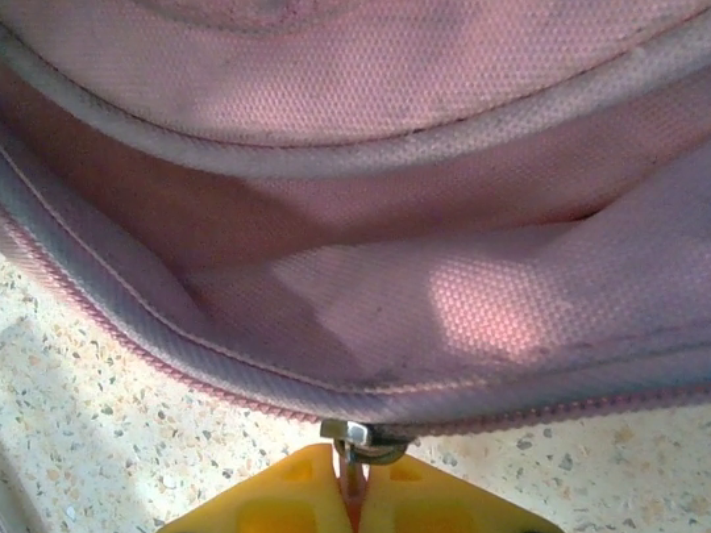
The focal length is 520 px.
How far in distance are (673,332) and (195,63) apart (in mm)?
75

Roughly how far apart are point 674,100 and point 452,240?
3.7cm

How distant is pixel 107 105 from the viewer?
0.266ft

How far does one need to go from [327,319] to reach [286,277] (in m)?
0.01

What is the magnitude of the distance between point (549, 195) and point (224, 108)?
0.05 meters

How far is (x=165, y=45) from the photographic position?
0.08 metres

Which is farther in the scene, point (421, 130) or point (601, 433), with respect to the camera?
point (601, 433)

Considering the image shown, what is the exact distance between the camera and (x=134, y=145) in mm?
82

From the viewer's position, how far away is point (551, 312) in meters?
0.07

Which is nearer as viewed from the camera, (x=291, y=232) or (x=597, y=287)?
(x=597, y=287)

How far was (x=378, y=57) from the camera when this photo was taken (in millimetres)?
72

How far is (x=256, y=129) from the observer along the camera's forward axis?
76mm

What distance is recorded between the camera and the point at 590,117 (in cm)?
7.6

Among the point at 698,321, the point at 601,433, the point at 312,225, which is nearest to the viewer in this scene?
the point at 698,321

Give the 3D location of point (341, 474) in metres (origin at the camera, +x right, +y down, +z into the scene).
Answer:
(-0.002, 0.033, 0.079)

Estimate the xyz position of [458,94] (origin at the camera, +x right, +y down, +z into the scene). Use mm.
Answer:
(14, -23, 71)

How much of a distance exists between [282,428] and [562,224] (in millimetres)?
92

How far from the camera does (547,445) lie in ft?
0.39

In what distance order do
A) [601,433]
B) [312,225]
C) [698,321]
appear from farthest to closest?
[601,433]
[312,225]
[698,321]

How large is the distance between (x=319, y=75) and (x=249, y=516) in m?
0.06

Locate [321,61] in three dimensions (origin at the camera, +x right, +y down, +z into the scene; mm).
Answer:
(-5, -29, 73)

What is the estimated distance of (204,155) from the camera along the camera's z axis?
0.08 meters

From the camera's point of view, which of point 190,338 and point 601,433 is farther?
point 601,433
